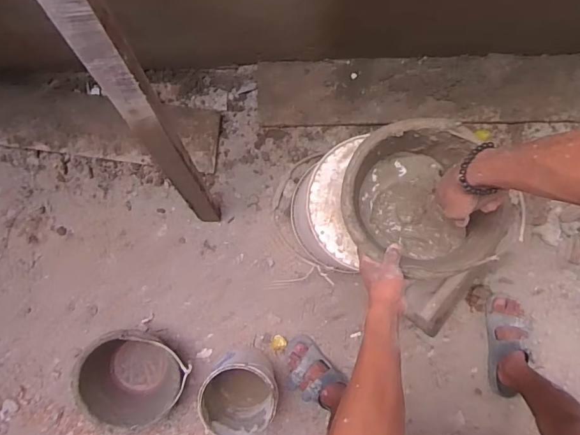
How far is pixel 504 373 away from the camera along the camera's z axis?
1050 millimetres

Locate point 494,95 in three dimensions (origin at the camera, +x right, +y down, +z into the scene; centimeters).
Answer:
(53.1, -31.6, 110.0)

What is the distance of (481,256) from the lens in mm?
640

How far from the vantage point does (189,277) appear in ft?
3.73

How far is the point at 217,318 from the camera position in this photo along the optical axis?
3.665 feet

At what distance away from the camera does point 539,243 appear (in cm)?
113.2

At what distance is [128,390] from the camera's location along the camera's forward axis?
1125mm

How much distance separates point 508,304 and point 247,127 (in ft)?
2.74

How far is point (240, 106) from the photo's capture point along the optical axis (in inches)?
46.17

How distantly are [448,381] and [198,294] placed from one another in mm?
708

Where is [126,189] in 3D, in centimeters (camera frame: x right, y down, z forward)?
(-45.0, -7.6, 113.6)

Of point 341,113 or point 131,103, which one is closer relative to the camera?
point 131,103

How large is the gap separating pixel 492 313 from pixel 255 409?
66.5 cm

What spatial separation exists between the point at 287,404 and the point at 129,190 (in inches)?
28.37

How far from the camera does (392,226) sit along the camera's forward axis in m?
0.72

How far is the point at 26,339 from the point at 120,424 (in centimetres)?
39.6

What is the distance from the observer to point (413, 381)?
44.01 inches

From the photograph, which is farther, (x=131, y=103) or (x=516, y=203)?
(x=516, y=203)

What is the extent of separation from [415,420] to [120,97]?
1041 millimetres

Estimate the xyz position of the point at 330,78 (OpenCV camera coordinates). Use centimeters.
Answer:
(10.9, -37.2, 112.3)
